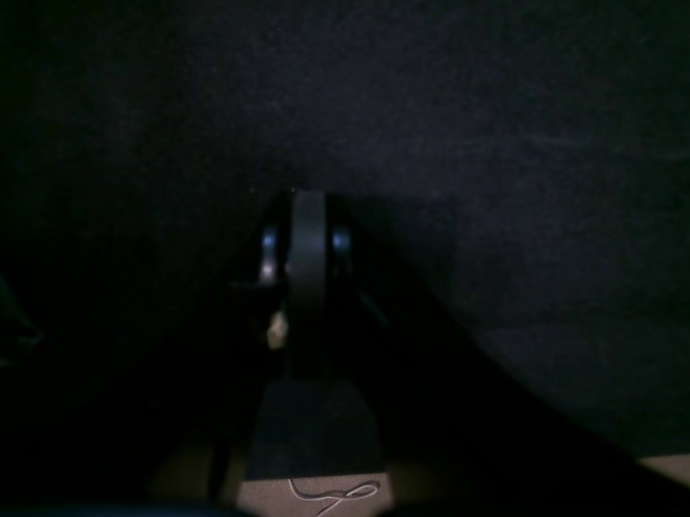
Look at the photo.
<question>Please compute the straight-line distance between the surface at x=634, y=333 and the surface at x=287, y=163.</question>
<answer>Around 119 millimeters, point to point.</answer>
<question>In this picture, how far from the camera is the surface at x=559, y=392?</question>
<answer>Estimated at 146 millimeters.</answer>
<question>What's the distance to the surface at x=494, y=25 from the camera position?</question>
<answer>About 112 millimeters from the camera.</answer>
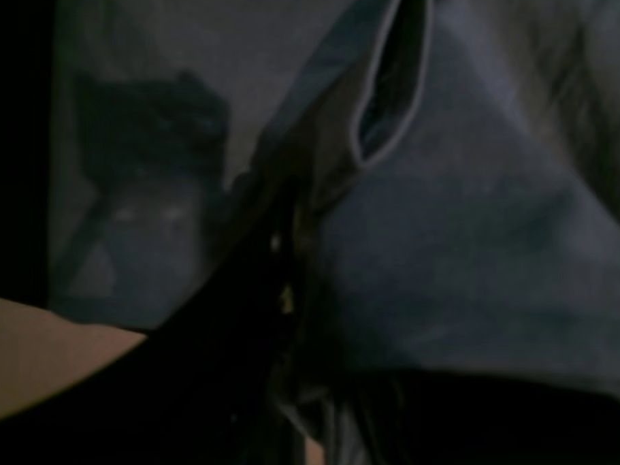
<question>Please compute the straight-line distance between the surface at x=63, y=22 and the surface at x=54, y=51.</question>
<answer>Around 10 millimeters, point to point.</answer>
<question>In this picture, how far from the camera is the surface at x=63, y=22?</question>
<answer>Estimated at 122 millimeters.</answer>
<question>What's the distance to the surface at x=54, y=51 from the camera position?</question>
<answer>About 125 millimeters from the camera.</answer>
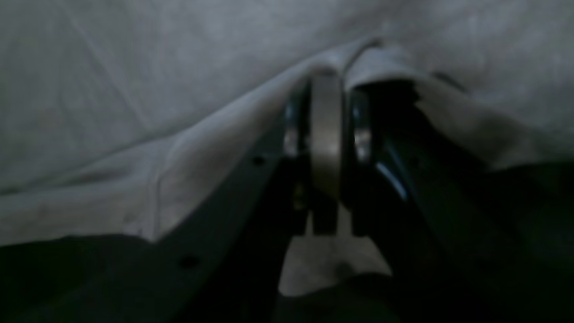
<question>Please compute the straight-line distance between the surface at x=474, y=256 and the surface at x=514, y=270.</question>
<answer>Around 6 millimeters, point to point.</answer>
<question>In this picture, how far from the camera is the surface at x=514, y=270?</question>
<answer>Estimated at 53 millimeters.</answer>
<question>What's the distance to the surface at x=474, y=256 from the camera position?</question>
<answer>About 56 millimeters from the camera.</answer>
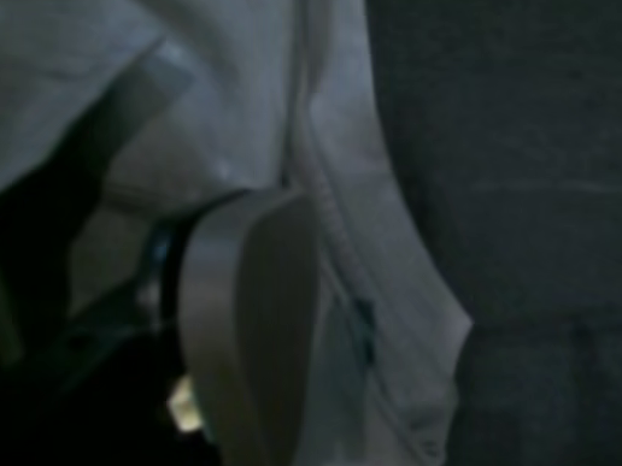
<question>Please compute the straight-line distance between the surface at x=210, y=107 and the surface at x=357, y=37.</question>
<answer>Around 45 millimeters, point to point.</answer>
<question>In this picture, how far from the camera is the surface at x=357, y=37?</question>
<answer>Estimated at 196 millimeters.</answer>
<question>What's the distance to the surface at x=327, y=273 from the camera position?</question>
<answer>About 195 millimeters from the camera.</answer>
